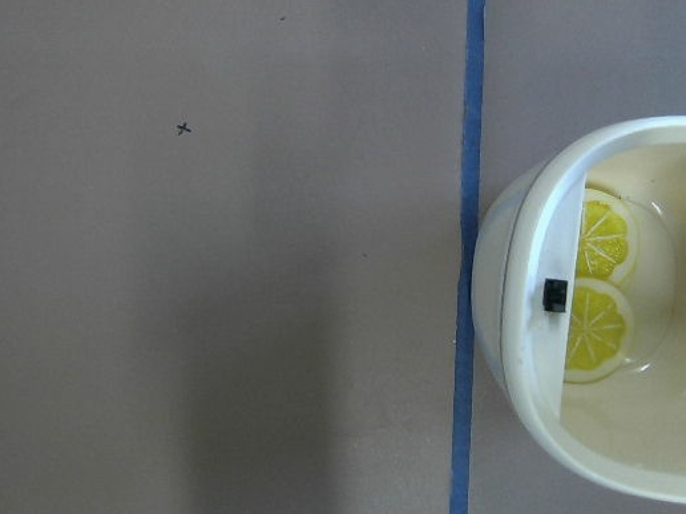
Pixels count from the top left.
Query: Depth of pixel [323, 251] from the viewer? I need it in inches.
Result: 14.0 in
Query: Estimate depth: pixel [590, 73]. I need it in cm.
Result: 34.1 cm
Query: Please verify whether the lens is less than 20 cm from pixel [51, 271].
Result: Nope
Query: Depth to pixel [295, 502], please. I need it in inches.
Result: 14.3 in
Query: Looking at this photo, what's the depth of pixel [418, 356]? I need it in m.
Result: 0.354 m
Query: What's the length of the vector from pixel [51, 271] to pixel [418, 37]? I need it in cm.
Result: 25.5 cm
